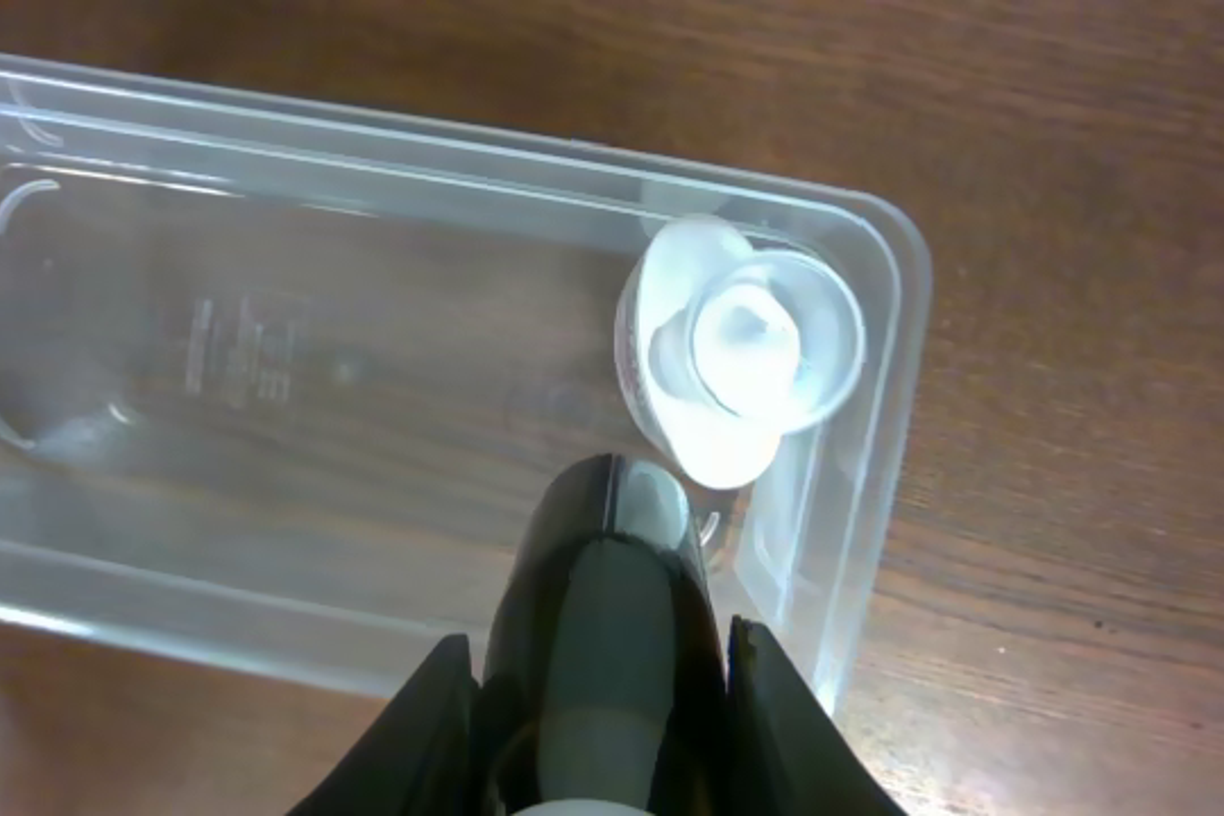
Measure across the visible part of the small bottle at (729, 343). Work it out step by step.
Actual size ≈ 5.2 cm
Edges: (643, 256), (811, 425)
Size in pixels = √((811 - 643)² + (425 - 256)²) = 238 px
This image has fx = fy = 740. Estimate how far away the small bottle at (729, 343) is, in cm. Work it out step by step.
Distance from the camera = focal length · actual size / size in pixels = 740 · 5.2 / 238 = 16.2 cm
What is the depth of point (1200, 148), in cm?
24.5
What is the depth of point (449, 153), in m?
0.262
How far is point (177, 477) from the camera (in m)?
0.278
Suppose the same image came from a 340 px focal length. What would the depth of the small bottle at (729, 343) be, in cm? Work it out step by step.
Distance from the camera = focal length · actual size / size in pixels = 340 · 5.2 / 238 = 7.4 cm
